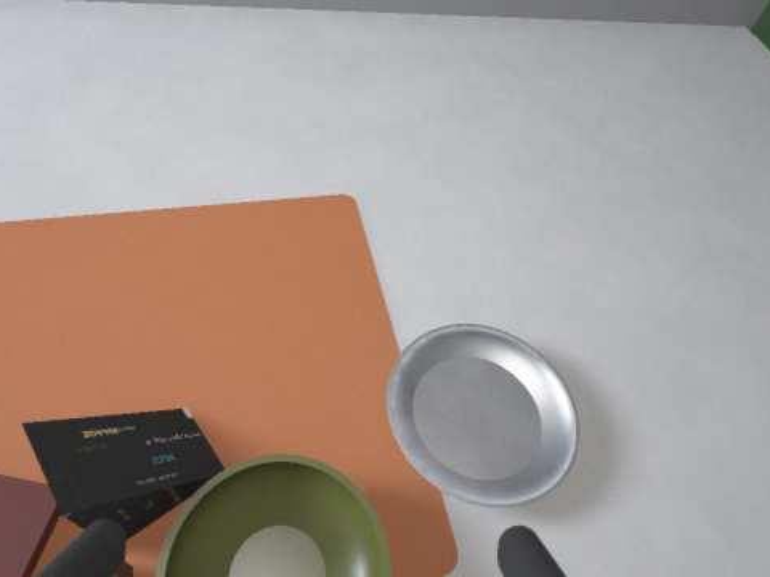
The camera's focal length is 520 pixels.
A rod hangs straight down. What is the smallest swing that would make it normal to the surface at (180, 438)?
~48°

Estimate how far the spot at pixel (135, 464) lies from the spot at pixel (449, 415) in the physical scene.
~0.20 m

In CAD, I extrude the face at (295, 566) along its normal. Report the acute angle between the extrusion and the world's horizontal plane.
~90°

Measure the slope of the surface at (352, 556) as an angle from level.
~30°

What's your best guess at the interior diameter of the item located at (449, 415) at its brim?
~0.13 m

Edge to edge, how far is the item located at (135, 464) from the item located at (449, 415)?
~0.11 m

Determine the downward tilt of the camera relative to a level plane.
~53°

